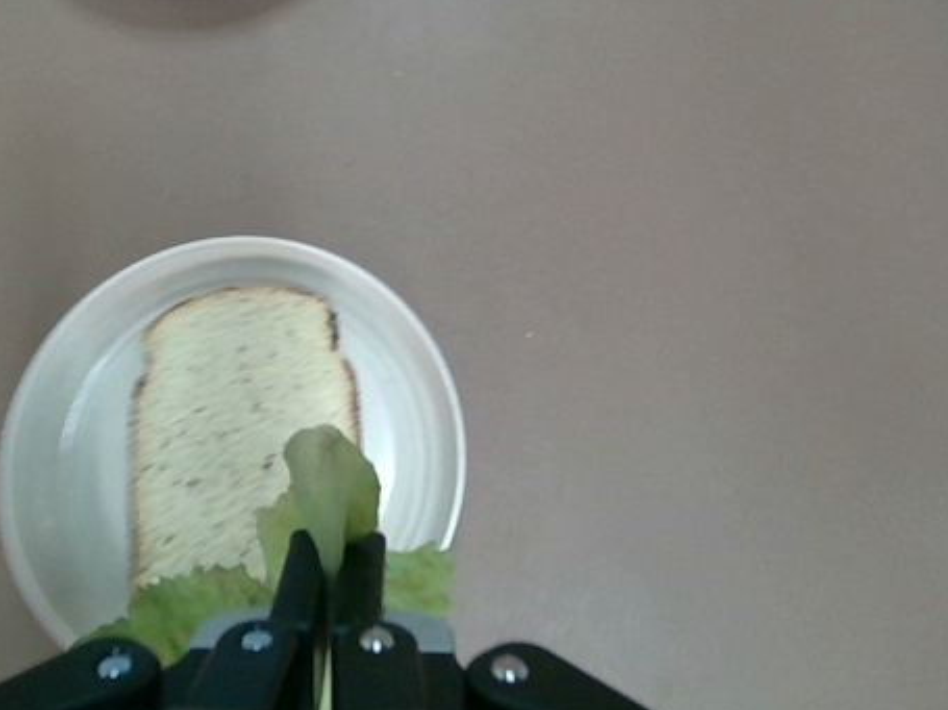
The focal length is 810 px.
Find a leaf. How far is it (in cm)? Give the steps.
Pixel: (319, 504)
Opposite edges: (303, 428), (330, 578)
Size in the image = sqrt((330 - 303)^2 + (578 - 428)^2) = 152 px
Actual size ≈ 3.0 cm
Depth = focal length * actual size / size in the image = 810 * 3.0 / 152 = 16.0 cm
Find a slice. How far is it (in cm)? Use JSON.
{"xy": [232, 436], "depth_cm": 35.3}
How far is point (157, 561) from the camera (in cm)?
33.8
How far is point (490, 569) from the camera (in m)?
0.36
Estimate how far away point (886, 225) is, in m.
0.41
